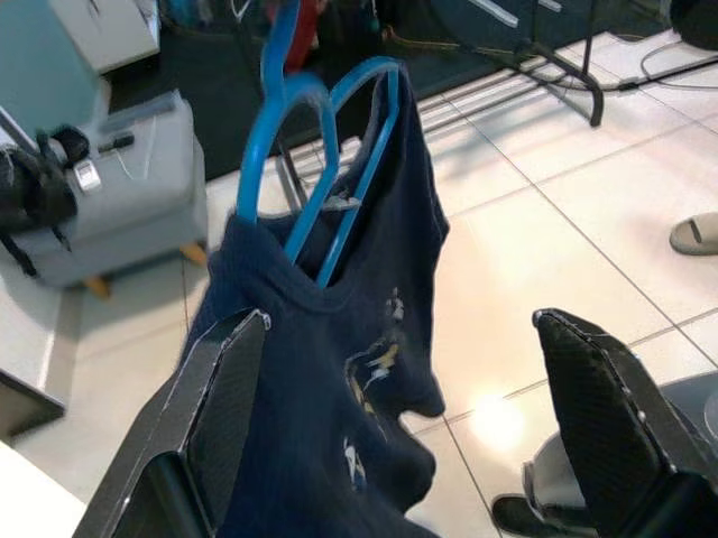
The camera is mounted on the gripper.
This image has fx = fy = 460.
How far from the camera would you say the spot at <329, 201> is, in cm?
approx. 23.0 cm
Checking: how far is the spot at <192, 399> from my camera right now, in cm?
approx. 7.4 cm
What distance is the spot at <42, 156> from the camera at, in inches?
approx. 42.3 in
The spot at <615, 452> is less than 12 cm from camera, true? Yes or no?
yes
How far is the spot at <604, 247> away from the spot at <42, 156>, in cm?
approx. 140.0 cm
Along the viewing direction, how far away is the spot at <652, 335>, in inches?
approx. 38.2 in
